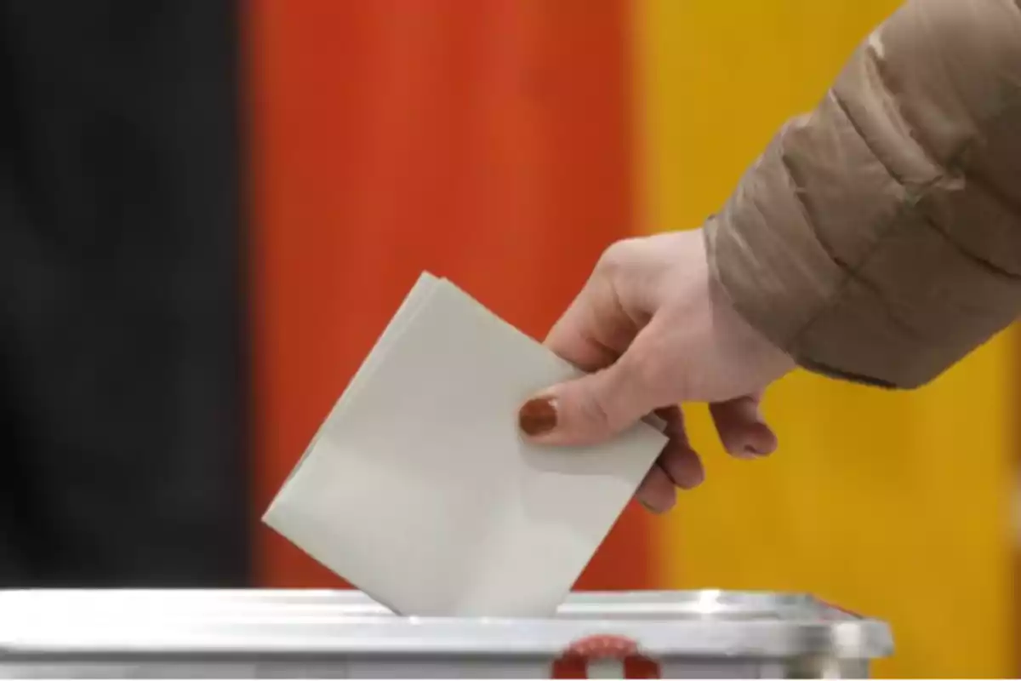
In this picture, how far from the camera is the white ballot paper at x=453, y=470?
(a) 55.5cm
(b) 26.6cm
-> (a)
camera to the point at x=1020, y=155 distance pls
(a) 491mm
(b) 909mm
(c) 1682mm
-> (a)
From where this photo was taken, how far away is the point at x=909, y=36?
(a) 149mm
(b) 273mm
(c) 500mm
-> (c)
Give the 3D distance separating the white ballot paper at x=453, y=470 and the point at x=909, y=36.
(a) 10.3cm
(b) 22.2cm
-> (b)
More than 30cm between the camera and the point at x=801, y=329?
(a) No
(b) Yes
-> (b)
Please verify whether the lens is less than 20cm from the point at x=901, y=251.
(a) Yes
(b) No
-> (b)
